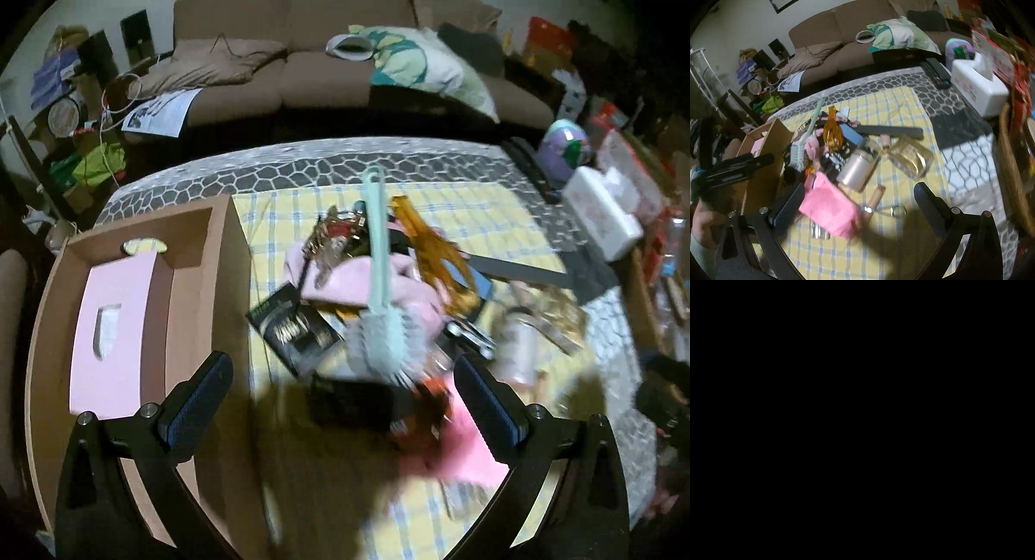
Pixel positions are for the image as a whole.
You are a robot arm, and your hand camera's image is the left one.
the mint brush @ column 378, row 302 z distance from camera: 7.5 in
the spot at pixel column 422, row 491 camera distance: 6.4 in
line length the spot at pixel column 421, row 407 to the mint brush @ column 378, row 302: 3.3 in
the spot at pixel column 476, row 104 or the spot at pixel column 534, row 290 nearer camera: the spot at pixel column 534, row 290
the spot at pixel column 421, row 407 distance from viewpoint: 6.6 in
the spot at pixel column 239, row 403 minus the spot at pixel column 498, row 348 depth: -1.5 in
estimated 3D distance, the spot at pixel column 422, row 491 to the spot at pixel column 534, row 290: 10.1 in
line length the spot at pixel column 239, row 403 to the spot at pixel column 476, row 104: 40.0 in
